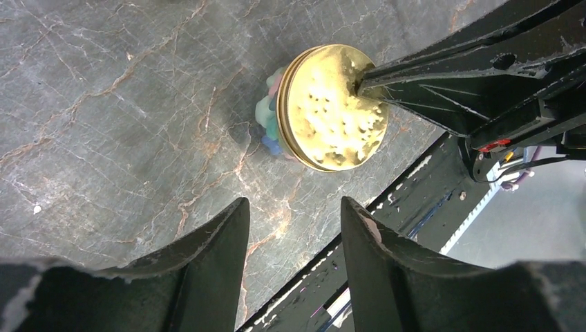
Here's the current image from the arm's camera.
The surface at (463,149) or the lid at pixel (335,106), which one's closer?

the lid at pixel (335,106)

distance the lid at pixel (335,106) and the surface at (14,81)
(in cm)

approx. 18.2 cm

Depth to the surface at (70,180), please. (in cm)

approx. 17.8 cm

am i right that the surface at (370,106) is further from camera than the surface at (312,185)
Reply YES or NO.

NO

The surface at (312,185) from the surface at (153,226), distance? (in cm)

approx. 13.1 cm

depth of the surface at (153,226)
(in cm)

approx. 20.4 cm

